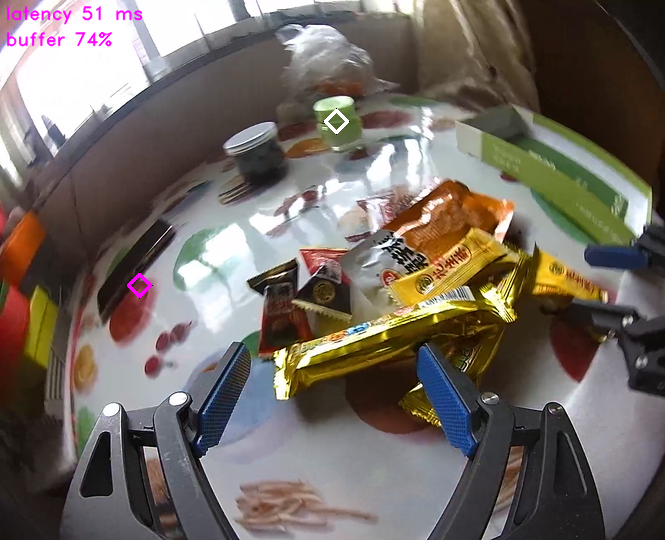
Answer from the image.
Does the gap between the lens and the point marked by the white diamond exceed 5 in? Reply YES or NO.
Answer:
YES
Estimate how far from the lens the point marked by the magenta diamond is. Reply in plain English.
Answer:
I'd say 10.0 in.
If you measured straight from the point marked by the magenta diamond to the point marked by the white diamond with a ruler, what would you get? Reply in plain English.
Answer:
Close to 12.5 in.
